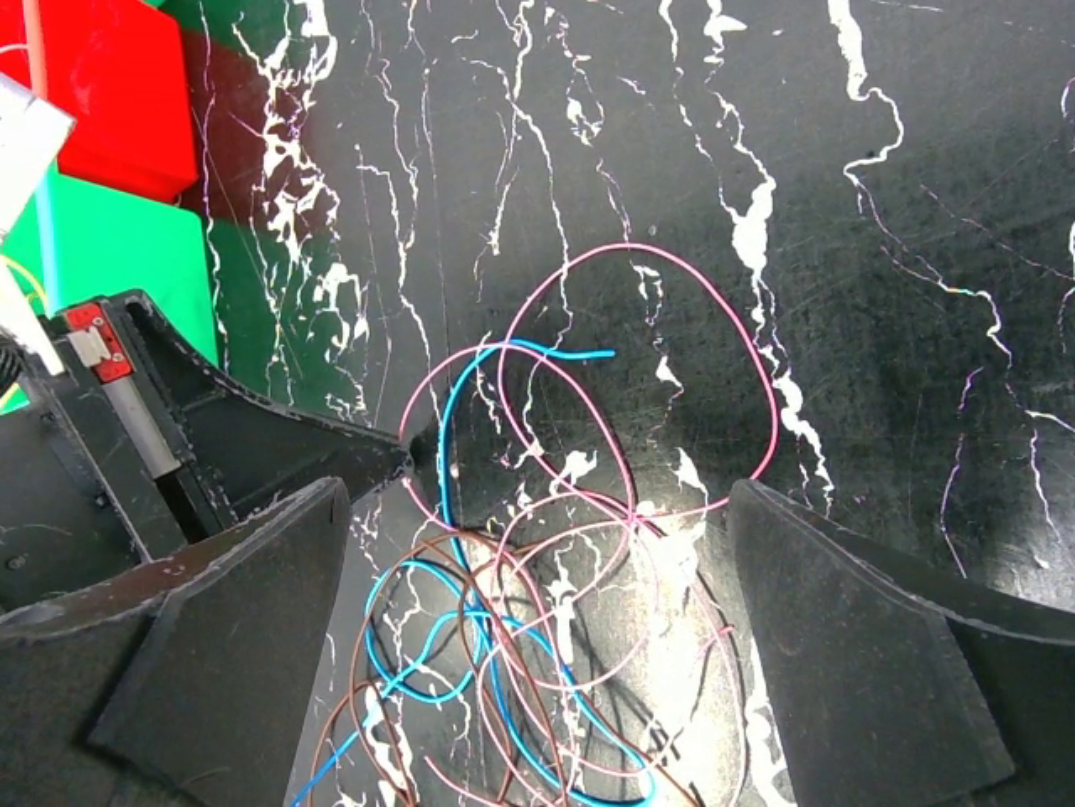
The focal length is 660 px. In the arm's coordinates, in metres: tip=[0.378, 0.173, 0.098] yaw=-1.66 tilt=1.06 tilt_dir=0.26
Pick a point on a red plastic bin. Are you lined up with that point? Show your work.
Red plastic bin: pixel (106, 58)
Where the gripper would land if lowered vertically: (672, 486)
Offset right in the picture ≈ -0.269 m
Offset up in the picture ≈ 0.215 m
Picture right, in the arm's axes = (cos(yaw), sin(yaw)) = (cos(-1.66), sin(-1.66)) = (-0.089, -0.996)
Picture up, in the arm's axes = (-sin(yaw), cos(yaw)) = (0.996, -0.089)
Move = offset right × picture right + offset up × picture up = -0.269 × (-0.089, -0.996) + 0.215 × (0.996, -0.089) = (0.238, 0.249) m
Goal = tip + move = (0.378, 0.173) + (0.238, 0.249) = (0.616, 0.422) m
Length of the move = √(0.238² + 0.249²) = 0.344 m
Lined up (within 0.02 m)? 0.344 ≥ 0.02, so no
